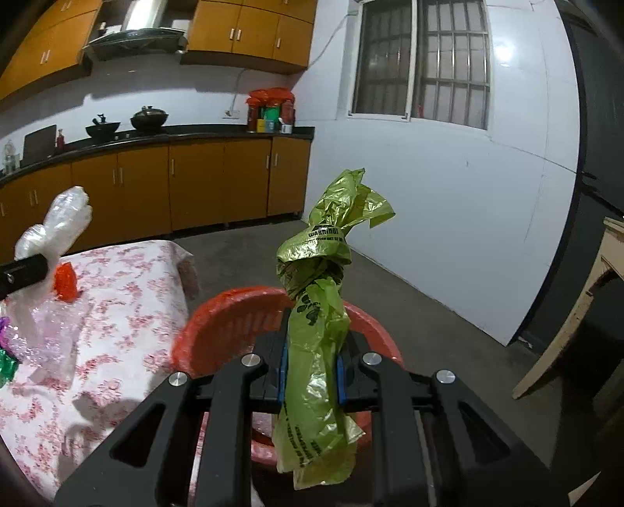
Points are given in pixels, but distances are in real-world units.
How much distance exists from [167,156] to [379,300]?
5.297 ft

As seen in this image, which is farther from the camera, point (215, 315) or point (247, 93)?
point (247, 93)

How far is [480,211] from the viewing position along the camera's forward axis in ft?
3.147

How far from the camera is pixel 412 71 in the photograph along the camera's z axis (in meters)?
1.108

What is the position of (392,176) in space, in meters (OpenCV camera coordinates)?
(0.495, -0.475, 1.372)

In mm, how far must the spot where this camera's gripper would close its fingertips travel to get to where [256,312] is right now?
271

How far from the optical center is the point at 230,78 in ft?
5.621

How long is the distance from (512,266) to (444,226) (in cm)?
44.1

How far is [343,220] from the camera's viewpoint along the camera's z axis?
132 mm

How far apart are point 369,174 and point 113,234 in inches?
72.65

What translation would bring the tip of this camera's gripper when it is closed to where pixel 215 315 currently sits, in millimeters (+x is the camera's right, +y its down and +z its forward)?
(-136, 50, 182)

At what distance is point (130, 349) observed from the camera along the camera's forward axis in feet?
0.729

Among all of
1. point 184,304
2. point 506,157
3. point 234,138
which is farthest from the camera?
point 234,138

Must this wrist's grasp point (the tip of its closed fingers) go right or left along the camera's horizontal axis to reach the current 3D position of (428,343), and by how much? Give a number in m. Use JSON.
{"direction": "right", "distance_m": 0.531}

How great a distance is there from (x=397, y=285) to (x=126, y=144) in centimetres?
197.3

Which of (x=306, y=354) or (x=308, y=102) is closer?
(x=306, y=354)

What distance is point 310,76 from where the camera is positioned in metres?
1.746

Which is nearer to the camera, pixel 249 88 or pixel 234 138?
pixel 234 138

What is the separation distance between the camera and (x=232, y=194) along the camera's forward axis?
1728 mm

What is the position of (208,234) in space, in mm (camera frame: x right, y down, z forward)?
(-795, -145, 1743)

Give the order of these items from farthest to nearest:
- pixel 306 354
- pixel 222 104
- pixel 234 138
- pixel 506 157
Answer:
pixel 222 104 > pixel 234 138 > pixel 506 157 > pixel 306 354

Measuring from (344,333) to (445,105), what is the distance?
165.7 centimetres

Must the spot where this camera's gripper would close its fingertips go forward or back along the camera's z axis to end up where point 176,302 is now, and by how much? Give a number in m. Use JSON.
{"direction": "forward", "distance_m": 0.216}

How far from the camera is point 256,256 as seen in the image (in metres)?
1.539

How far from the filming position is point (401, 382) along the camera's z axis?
6.2cm

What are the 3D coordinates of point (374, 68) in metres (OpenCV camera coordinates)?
(0.504, -1.472, 1.451)

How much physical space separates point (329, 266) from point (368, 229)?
1.552 meters
